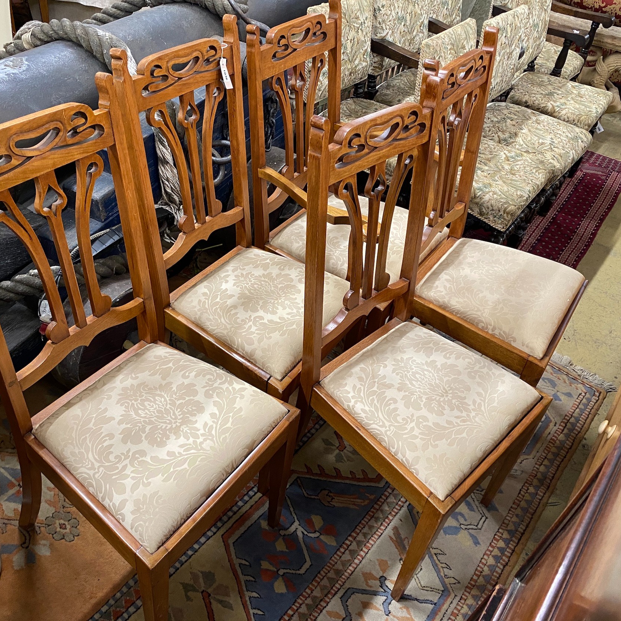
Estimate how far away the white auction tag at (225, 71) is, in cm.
128.3
